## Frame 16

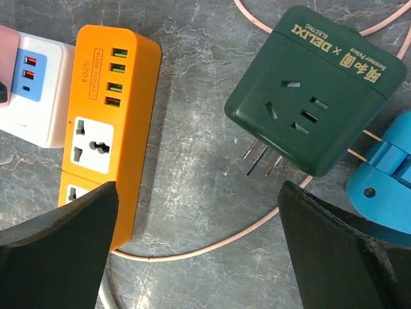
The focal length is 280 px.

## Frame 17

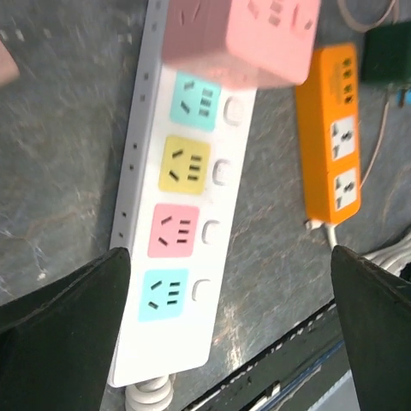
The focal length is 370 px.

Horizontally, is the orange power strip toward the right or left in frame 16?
left

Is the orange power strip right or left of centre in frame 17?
right

